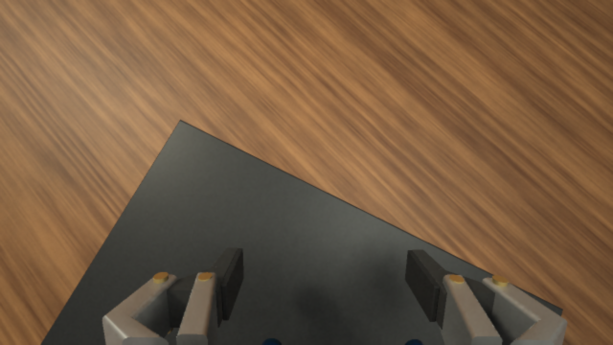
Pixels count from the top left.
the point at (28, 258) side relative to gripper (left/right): left
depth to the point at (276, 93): 26.9 centimetres
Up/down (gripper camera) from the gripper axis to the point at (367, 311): down
